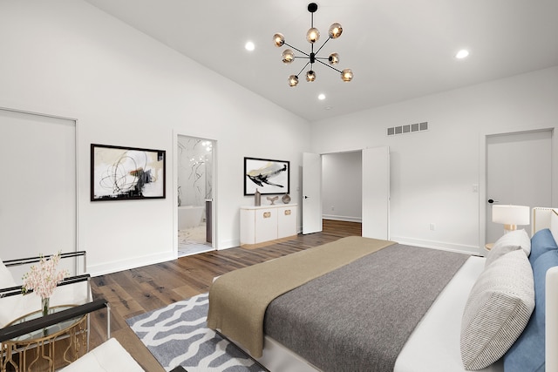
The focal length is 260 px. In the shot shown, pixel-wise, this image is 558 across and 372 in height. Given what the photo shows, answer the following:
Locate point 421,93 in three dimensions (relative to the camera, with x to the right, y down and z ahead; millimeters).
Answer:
(2656, -1722, 4793)

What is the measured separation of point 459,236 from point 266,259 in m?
3.40

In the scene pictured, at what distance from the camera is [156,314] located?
2.42 metres

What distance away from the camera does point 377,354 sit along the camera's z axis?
1105 mm

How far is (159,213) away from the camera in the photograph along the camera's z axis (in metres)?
4.07

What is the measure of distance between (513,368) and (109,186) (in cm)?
420

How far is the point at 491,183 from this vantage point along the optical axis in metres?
4.34

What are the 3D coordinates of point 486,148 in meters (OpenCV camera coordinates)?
(3.49, -0.63, 4.34)

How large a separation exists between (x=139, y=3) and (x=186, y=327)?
388cm

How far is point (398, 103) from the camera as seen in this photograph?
205 inches

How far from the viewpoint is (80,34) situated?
334cm

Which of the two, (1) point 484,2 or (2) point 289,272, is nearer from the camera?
(2) point 289,272

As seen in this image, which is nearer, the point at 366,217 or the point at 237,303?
the point at 237,303

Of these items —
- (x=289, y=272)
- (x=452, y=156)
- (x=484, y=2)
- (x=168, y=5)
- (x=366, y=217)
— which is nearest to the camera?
(x=289, y=272)

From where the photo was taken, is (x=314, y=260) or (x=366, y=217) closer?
(x=314, y=260)

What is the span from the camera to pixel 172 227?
4.22m

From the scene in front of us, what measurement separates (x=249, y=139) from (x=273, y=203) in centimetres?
148

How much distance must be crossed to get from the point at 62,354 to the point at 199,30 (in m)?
3.96

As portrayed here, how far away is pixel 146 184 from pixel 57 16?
231 cm

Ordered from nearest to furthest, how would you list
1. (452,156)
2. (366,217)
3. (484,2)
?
(484,2), (452,156), (366,217)

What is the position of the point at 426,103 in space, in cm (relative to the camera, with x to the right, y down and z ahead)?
(279, -157, 486)

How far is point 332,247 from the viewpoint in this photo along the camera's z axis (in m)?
2.75

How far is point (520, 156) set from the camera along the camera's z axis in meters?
4.11
